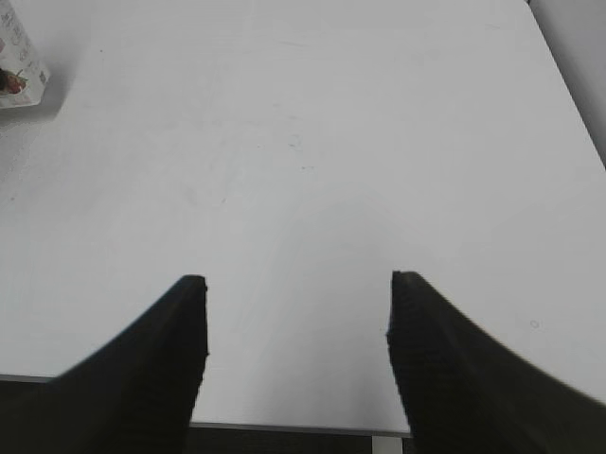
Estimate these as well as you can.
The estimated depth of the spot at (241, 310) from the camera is 14.5 in.
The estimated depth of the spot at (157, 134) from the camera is 18.8 in.
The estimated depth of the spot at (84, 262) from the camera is 15.2 in.
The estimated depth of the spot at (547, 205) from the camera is 17.7 in.
